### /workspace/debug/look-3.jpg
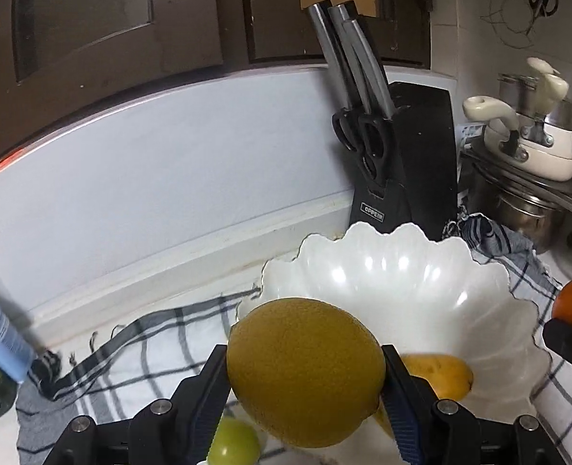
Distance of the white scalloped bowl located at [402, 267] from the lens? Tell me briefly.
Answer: 0.326 meters.
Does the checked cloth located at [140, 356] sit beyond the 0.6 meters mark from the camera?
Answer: no
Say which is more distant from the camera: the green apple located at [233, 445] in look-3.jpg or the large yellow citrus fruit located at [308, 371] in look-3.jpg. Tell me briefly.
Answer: The green apple sits farther back.
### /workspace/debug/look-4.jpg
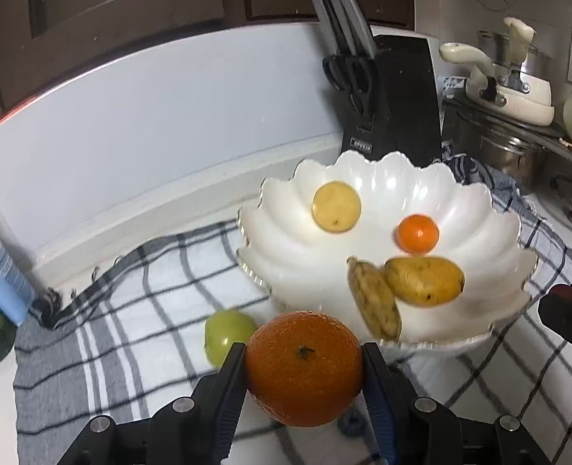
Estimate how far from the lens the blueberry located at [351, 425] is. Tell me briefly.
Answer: About 0.164 meters from the camera.
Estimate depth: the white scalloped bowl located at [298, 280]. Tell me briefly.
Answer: Its depth is about 0.280 meters.
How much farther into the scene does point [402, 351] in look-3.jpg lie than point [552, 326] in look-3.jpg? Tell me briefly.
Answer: My estimate is 0.154 meters.
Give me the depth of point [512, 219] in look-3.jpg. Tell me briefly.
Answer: Roughly 0.358 meters.
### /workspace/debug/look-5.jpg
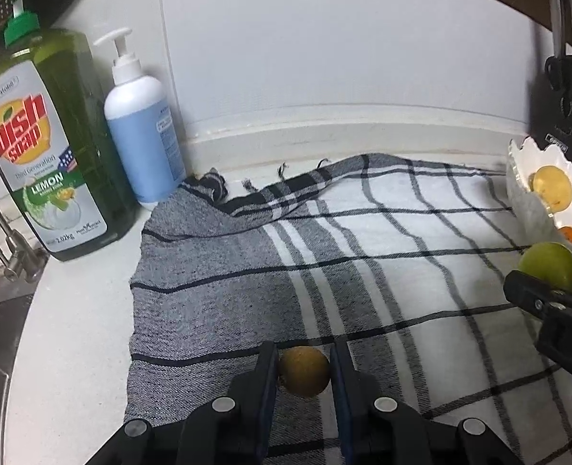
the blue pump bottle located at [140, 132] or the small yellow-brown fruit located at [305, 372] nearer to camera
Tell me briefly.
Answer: The small yellow-brown fruit, I think.
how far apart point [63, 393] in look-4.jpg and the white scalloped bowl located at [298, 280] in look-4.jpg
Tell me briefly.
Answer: It comes to 0.279 meters.
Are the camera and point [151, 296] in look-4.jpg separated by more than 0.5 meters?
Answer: no
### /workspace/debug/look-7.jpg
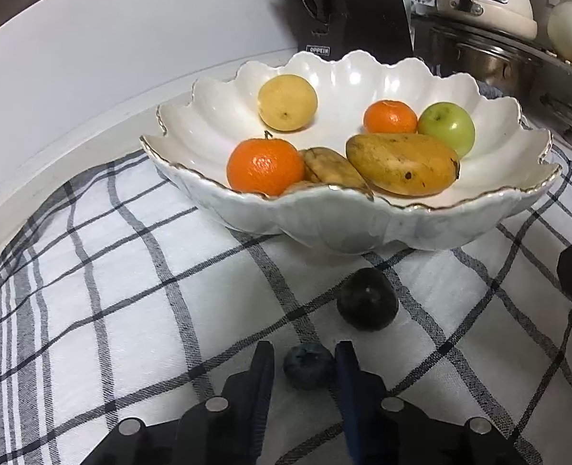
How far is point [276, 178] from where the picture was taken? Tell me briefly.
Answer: That's 0.167 meters.
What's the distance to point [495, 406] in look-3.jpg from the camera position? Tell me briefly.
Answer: Roughly 0.168 meters.
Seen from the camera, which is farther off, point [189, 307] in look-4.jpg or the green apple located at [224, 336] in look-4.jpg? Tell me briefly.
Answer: Point [189, 307] in look-4.jpg, it's more distant.
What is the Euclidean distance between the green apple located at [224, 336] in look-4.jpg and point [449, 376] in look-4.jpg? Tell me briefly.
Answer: Close to 0.185 meters.
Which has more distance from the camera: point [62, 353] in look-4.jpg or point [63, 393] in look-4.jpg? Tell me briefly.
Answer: Point [62, 353] in look-4.jpg is the more distant one.
